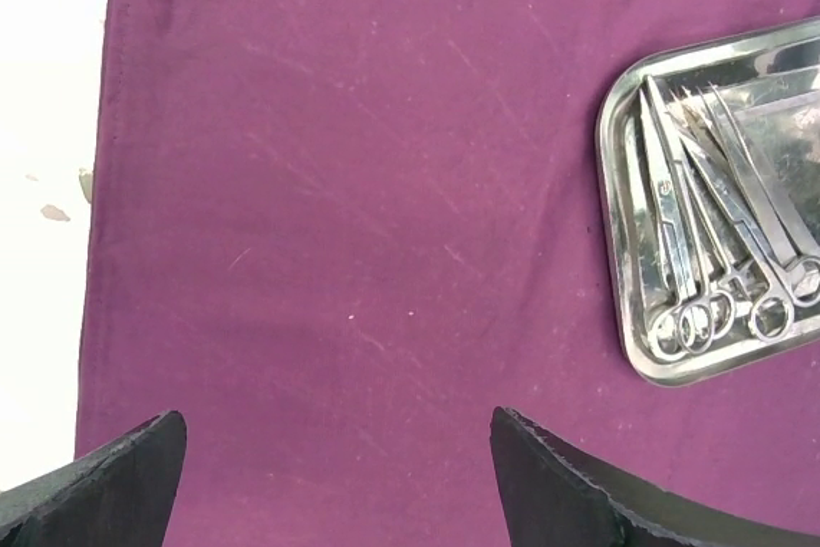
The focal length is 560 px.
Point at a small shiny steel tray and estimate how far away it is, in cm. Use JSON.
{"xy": [710, 125], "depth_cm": 27.4}
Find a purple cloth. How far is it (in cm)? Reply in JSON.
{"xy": [349, 250], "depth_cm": 24.9}
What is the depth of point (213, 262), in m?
0.24
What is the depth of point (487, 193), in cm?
25.8
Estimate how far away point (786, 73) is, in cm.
27.8
